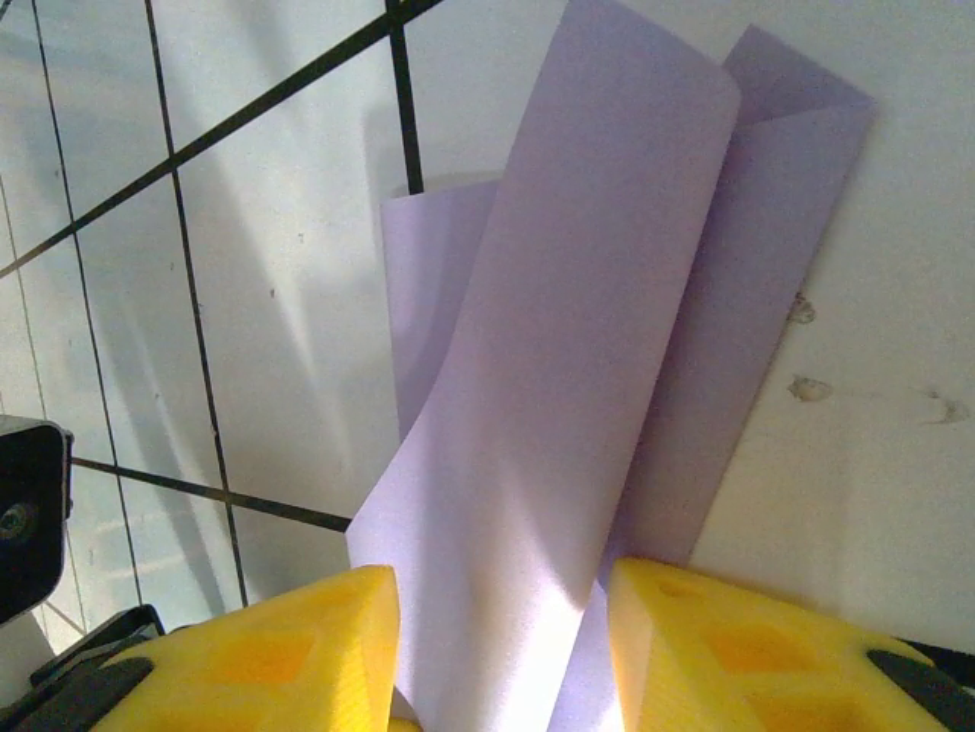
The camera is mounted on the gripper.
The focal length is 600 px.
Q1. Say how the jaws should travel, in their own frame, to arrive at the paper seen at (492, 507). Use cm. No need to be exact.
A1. Left by 0 cm, up by 1 cm, forward by 1 cm

